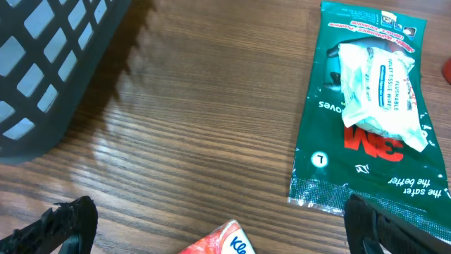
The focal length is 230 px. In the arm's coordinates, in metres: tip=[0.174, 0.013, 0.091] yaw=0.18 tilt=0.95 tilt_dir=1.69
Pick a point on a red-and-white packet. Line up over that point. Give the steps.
Red-and-white packet: pixel (227, 240)
Spot straight below the gripper: (213, 228)
Offset right in the picture ≈ 0.011 m
Offset up in the picture ≈ -0.010 m
Picture right, in the arm's axes = (cos(yaw), sin(yaw)) = (cos(0.18), sin(0.18)) = (0.984, 0.179)
Picture up, in the arm's axes = (-sin(yaw), cos(yaw)) = (-0.179, 0.984)
Move = offset right × picture right + offset up × picture up = 0.011 × (0.984, 0.179) + (-0.010) × (-0.179, 0.984) = (0.013, -0.008) m
Goal = tip + move = (0.174, 0.013) + (0.013, -0.008) = (0.187, 0.005) m
Length of the move = √(0.013² + (-0.008)²) = 0.015 m
Lined up before moving (within 0.02 m)? 0.015 < 0.02, so yes
